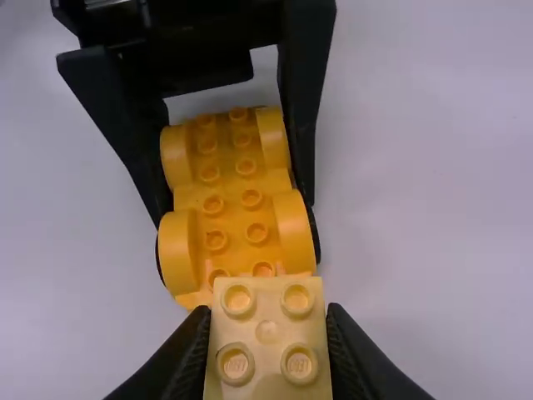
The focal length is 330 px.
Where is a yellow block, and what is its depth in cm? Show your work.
Pixel: (237, 222)
Edges: (161, 221), (293, 187)
Apparent span = √((293 − 161)² + (221 − 187)²) = 136 px
Real span ≈ 5.4 cm
Distance = focal length × real span / apparent span = 330 × 5.4 / 136 = 13.1 cm
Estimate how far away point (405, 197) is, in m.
0.155
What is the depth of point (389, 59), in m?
0.207
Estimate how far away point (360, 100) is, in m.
0.191
